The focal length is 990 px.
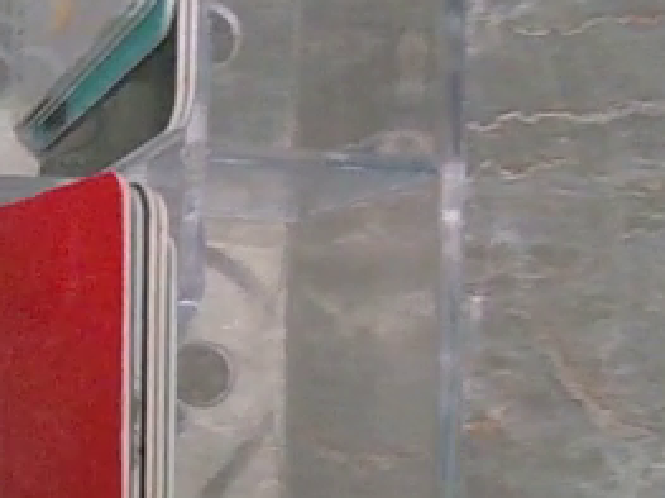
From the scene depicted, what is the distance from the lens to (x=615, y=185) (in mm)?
200

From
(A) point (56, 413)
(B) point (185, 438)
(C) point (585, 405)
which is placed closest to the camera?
(A) point (56, 413)

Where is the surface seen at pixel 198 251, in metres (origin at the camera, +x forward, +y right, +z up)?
(0.175, -0.024, -0.001)

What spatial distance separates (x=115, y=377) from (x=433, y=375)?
0.111m

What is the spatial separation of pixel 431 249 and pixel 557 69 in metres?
0.044

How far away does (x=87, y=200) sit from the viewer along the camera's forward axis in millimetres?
87

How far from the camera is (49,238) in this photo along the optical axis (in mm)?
92

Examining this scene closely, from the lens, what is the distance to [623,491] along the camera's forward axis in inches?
7.65

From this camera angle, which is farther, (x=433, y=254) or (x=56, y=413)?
(x=433, y=254)

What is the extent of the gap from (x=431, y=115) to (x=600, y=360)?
0.059 metres

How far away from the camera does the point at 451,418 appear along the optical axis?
0.186 meters

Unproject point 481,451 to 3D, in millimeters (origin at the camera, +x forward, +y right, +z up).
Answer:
(187, 28, -39)

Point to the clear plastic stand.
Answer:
[324,259]

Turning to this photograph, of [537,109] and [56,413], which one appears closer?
[56,413]

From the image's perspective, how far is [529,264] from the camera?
19.3cm

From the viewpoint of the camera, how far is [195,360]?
173 millimetres

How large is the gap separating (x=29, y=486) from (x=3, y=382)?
1.2cm

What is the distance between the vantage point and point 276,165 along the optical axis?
18.1 centimetres
